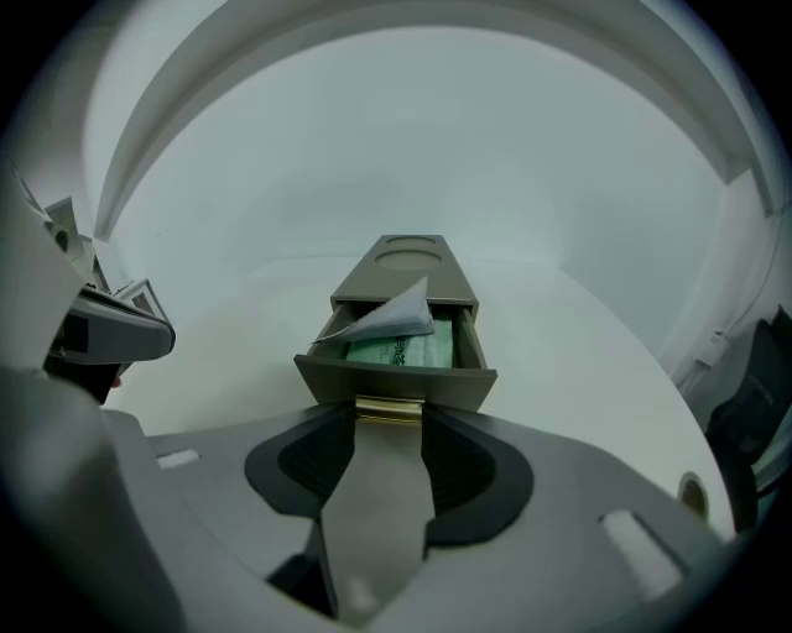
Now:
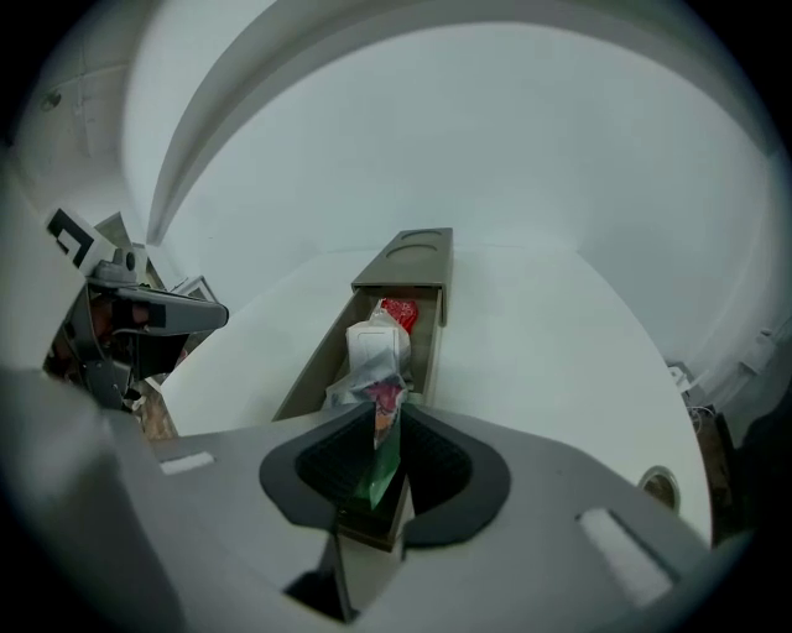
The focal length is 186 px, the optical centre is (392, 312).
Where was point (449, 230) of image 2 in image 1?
[441, 238]
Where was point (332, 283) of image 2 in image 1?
[294, 294]
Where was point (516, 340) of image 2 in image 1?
[543, 368]
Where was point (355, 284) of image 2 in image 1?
[337, 299]
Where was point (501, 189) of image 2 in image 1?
[493, 200]
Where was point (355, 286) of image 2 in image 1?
[337, 300]
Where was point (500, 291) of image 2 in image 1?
[505, 308]
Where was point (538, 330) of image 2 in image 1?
[560, 354]
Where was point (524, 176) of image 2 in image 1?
[516, 188]
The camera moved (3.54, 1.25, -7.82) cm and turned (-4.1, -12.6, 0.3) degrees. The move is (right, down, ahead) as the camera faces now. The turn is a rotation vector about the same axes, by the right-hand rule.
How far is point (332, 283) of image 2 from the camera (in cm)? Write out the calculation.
Match in image 1: (294, 294)
Lens distortion: small
Without the rotation = (294, 294) rotated by (4.1, 12.6, -0.3) degrees = (341, 283)
Parallax in x = 341 − 332 = 9 px, too small to triangulate
Depth ≈ 40.6 cm
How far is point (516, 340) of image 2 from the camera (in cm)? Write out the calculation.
Match in image 1: (543, 368)
Lens distortion: too large to triangulate
Depth ≈ 20.1 cm
